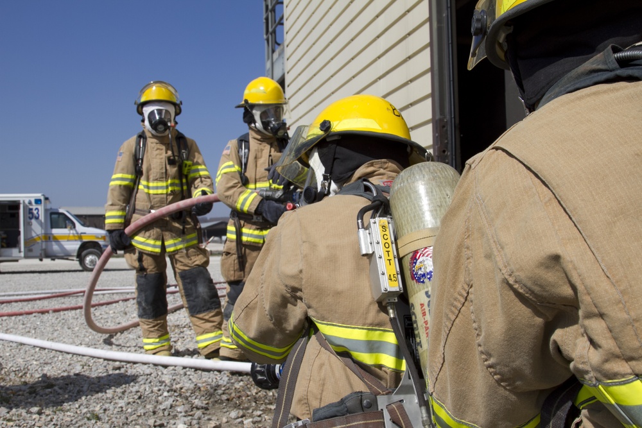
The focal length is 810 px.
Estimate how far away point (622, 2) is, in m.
1.572
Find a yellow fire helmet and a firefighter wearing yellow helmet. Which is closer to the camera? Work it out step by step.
Yellow fire helmet: at (348, 123), depth ~ 240.5 cm
Firefighter wearing yellow helmet: at (329, 262), depth ~ 207.1 cm
Comparison: 207.1 < 240.5
Answer: firefighter wearing yellow helmet
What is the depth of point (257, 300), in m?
2.227
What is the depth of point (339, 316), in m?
2.062
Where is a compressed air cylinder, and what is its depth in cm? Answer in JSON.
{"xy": [418, 235], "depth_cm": 192.2}
